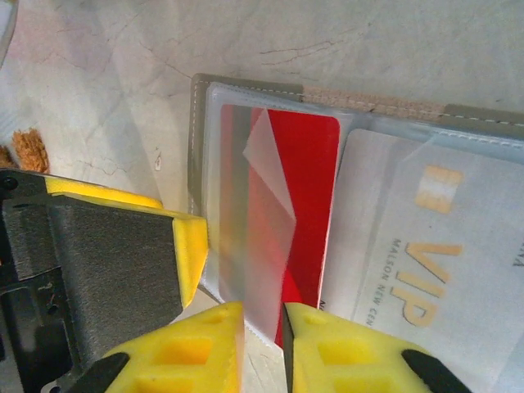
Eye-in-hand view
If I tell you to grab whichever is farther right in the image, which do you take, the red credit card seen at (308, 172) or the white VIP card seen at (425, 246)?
The white VIP card
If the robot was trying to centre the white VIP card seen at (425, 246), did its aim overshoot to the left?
Yes
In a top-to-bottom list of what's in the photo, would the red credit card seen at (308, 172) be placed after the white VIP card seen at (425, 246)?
No
